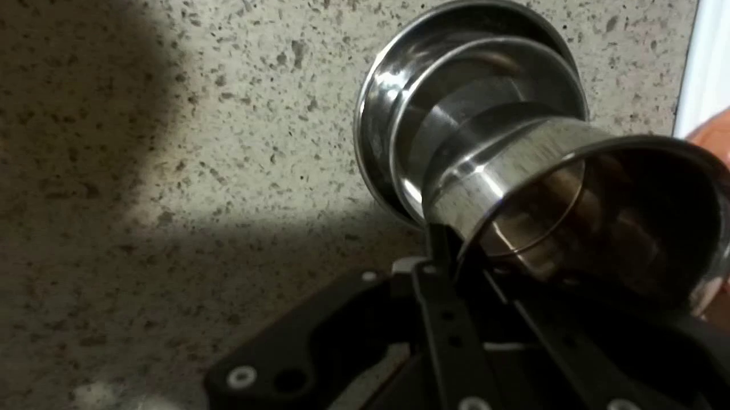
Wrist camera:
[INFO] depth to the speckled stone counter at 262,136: 23.8 centimetres.
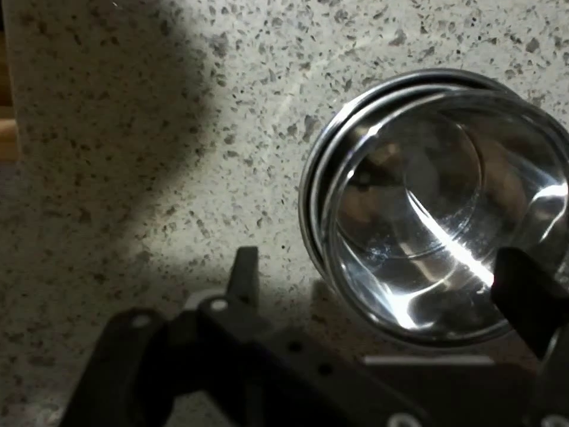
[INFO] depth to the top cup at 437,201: 23.7 centimetres.
